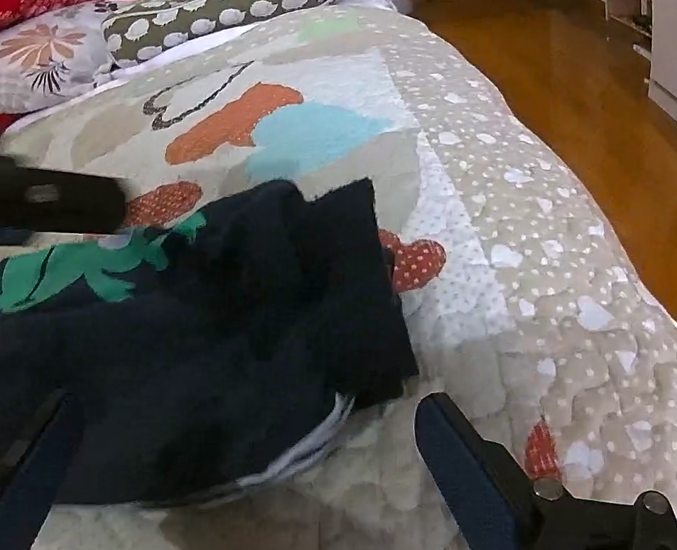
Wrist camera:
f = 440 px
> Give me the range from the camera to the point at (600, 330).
I'd estimate 0.148 m.
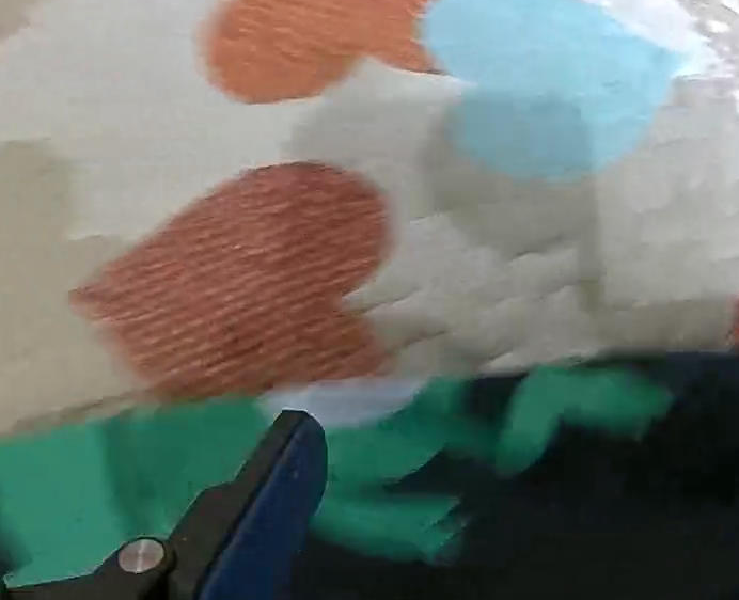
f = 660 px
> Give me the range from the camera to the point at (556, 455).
I'd estimate 0.139 m.
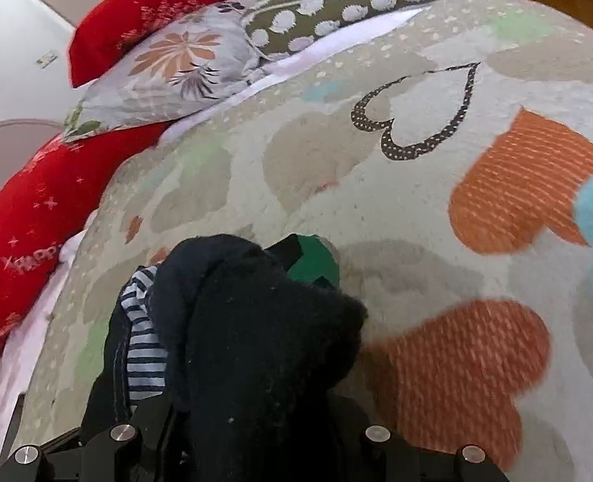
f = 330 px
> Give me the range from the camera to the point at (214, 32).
I'd estimate 0.549 m.
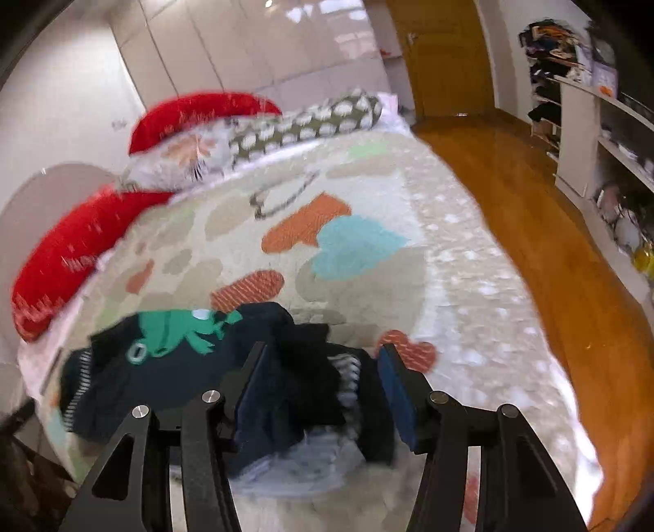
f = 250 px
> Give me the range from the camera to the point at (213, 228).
I'd estimate 0.380 m.
